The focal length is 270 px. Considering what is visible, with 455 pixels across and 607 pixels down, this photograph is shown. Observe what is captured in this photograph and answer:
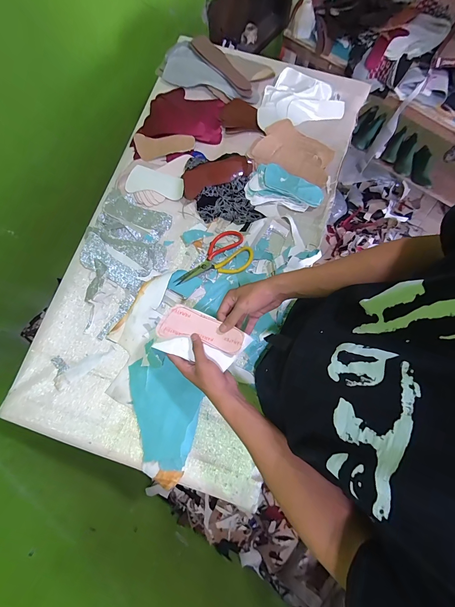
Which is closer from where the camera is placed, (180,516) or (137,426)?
(137,426)

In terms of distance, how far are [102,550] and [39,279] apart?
1.175 m

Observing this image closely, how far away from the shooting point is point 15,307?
1.331 m

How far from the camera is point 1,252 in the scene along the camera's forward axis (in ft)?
3.603

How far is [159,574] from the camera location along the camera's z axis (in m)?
0.779

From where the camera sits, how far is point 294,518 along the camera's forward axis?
34.8 centimetres

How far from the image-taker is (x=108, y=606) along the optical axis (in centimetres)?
63.4

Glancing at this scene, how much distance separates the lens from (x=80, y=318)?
678mm

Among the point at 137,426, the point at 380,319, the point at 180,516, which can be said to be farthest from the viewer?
the point at 180,516

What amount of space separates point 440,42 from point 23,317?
2.051 metres

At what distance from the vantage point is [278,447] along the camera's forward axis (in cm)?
39.2

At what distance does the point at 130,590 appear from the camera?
694 millimetres

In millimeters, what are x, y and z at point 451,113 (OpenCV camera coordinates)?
(781, -661, 957)

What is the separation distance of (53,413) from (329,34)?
1502 millimetres

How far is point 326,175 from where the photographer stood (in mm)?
757

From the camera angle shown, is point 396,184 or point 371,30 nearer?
point 371,30

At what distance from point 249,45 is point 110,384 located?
1799 millimetres

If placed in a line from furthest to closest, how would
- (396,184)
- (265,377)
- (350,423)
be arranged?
(396,184)
(265,377)
(350,423)

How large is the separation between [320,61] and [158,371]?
1.265 metres

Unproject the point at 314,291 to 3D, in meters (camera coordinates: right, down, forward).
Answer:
(0.146, -0.021, 0.463)

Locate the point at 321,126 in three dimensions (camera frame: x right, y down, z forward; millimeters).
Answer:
(278, -524, 811)

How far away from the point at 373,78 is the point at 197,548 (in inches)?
71.83

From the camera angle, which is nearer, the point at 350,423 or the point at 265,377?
the point at 350,423
